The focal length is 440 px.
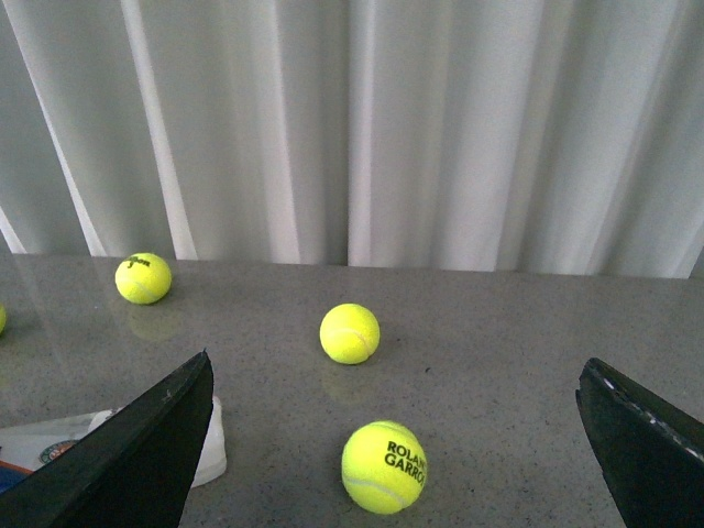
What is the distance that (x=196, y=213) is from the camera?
66.4 centimetres

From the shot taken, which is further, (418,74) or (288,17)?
(418,74)

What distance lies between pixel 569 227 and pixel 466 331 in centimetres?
26.4

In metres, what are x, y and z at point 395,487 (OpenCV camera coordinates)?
(0.031, 0.157, 0.313)

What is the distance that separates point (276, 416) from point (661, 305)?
0.56 meters

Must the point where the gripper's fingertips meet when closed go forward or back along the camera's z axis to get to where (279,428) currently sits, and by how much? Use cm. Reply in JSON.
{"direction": "forward", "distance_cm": 31.9}

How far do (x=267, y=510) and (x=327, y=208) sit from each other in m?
0.44

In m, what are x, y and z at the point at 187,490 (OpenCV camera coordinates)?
(-0.034, 0.045, 0.089)

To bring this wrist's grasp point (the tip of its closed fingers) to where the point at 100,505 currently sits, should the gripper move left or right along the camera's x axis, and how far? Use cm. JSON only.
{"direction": "left", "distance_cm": 4.5}

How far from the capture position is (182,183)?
0.63m

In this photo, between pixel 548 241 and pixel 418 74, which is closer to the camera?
pixel 418 74

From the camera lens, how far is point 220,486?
1.197ft

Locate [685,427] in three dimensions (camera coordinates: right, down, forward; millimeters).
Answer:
(57, 27, 75)

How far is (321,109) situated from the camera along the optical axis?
59.4 cm

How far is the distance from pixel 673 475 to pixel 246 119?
61.5cm

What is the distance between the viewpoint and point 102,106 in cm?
60.6

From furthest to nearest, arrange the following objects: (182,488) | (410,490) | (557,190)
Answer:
(557,190), (410,490), (182,488)

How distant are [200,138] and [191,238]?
0.16 meters

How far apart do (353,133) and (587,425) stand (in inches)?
21.65

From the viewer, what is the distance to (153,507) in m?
0.08

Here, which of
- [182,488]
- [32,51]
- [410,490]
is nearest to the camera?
[182,488]

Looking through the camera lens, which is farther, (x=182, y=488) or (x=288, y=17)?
(x=288, y=17)

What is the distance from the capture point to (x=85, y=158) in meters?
0.62

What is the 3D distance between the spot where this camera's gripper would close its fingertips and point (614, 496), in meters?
0.05

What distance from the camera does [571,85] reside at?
0.58m

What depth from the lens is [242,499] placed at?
354mm

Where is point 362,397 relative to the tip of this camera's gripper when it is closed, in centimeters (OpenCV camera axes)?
(0.2, 11.1, 35.4)
